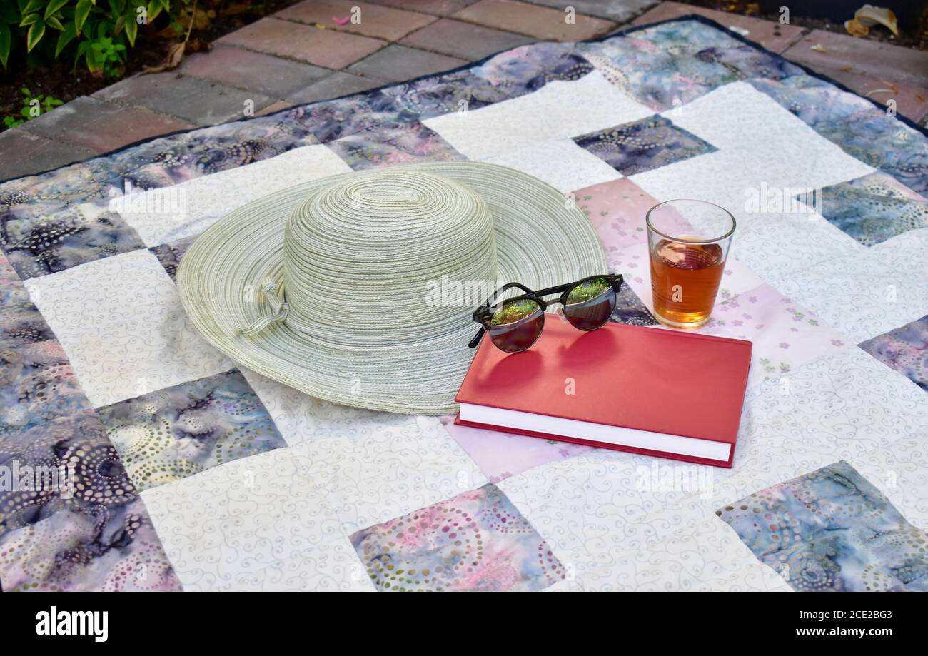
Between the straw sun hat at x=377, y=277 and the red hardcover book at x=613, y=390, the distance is 8.4 inches.
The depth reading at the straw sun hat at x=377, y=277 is 45.9 inches.
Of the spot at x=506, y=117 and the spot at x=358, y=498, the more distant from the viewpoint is the spot at x=506, y=117.
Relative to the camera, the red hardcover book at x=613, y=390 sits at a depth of 44.8 inches.
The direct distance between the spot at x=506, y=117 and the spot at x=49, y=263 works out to 22.5 inches.
